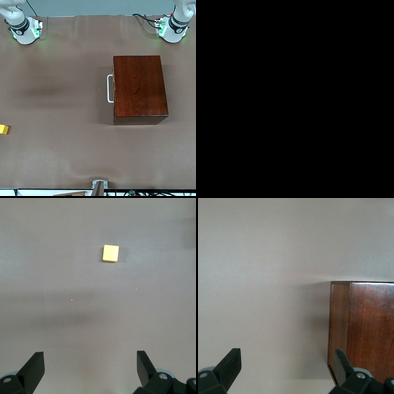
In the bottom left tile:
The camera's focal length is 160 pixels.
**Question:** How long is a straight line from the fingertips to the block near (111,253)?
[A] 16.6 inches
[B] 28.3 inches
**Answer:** [A] 16.6 inches

